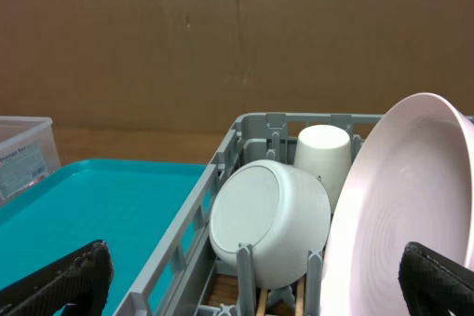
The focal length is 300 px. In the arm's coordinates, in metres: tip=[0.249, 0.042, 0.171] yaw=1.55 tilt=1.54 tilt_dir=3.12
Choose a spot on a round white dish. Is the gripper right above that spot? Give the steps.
Round white dish: at (421, 195)
Spot straight below the gripper: below the picture
Gap right in the picture ≈ 0.115 m
Gap up in the picture ≈ 0.105 m
Picture right, in the arm's axes = (cos(yaw), sin(yaw)) = (cos(1.55), sin(1.55)) = (0.021, 1.000)
Picture up, in the arm's axes = (-sin(yaw), cos(yaw)) = (-1.000, 0.021)
Move = gap right × picture right + gap up × picture up = 0.115 × (0.021, 1.000) + 0.105 × (-1.000, 0.021) = (-0.103, 0.117) m
Goal = tip + move = (0.249, 0.042) + (-0.103, 0.117) = (0.146, 0.159) m
Length of the move = √((-0.103)² + 0.117²) = 0.156 m
Lined up (within 0.02 m)? 0.156 ≥ 0.02, so no
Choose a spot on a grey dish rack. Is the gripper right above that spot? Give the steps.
Grey dish rack: at (260, 138)
Spot straight below the gripper: below the picture
Gap right in the picture ≈ 0.001 m
Gap up in the picture ≈ 0.357 m
Picture right, in the arm's axes = (cos(yaw), sin(yaw)) = (cos(1.55), sin(1.55)) = (0.021, 1.000)
Picture up, in the arm's axes = (-sin(yaw), cos(yaw)) = (-1.000, 0.021)
Move = gap right × picture right + gap up × picture up = 0.001 × (0.021, 1.000) + 0.357 × (-1.000, 0.021) = (-0.357, 0.008) m
Goal = tip + move = (0.249, 0.042) + (-0.357, 0.008) = (-0.108, 0.050) m
Length of the move = √((-0.357)² + 0.008²) = 0.357 m
Lined up (within 0.02 m)? 0.357 ≥ 0.02, so no
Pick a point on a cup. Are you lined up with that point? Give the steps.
Cup: at (322, 157)
Spot straight below the gripper: below the picture
Gap right in the picture ≈ 0.067 m
Gap up in the picture ≈ 0.210 m
Picture right, in the arm's axes = (cos(yaw), sin(yaw)) = (cos(1.55), sin(1.55)) = (0.021, 1.000)
Picture up, in the arm's axes = (-sin(yaw), cos(yaw)) = (-1.000, 0.021)
Move = gap right × picture right + gap up × picture up = 0.067 × (0.021, 1.000) + 0.210 × (-1.000, 0.021) = (-0.209, 0.071) m
Goal = tip + move = (0.249, 0.042) + (-0.209, 0.071) = (0.040, 0.113) m
Length of the move = √((-0.209)² + 0.071²) = 0.221 m
Lined up (within 0.02 m)? 0.221 ≥ 0.02, so no
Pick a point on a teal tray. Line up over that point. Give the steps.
Teal tray: at (109, 199)
Spot straight below the gripper: below the picture
Gap right in the picture ≈ -0.225 m
Gap up in the picture ≈ 0.292 m
Picture right, in the arm's axes = (cos(yaw), sin(yaw)) = (cos(1.55), sin(1.55)) = (0.021, 1.000)
Picture up, in the arm's axes = (-sin(yaw), cos(yaw)) = (-1.000, 0.021)
Move = gap right × picture right + gap up × picture up = -0.225 × (0.021, 1.000) + 0.292 × (-1.000, 0.021) = (-0.297, -0.219) m
Goal = tip + move = (0.249, 0.042) + (-0.297, -0.219) = (-0.048, -0.177) m
Length of the move = √((-0.297)² + (-0.219)²) = 0.369 m
Lined up to begin with (within 0.02 m)? 0.369 ≥ 0.02, so no
